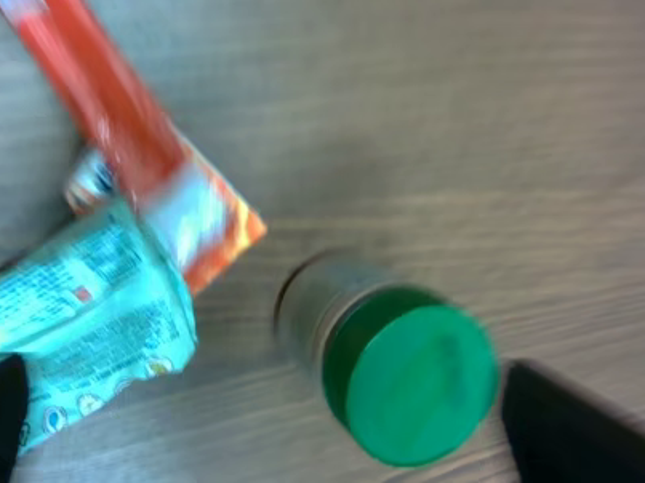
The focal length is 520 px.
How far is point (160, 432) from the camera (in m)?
0.26
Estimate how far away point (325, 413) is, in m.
0.28
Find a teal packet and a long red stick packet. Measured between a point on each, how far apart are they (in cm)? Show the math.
Teal packet: pixel (87, 307), depth ~ 20.1 cm
Long red stick packet: pixel (207, 226), depth ~ 22.3 cm
Offset across the image ~ 5.4 cm
Depth offset = 22.3 - 20.1 = 2.2 cm
Distance = sqrt(offset across the image**2 + depth offset**2) = sqrt(5.4**2 + 2.2**2) = 5.8 cm
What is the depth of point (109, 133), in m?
0.21
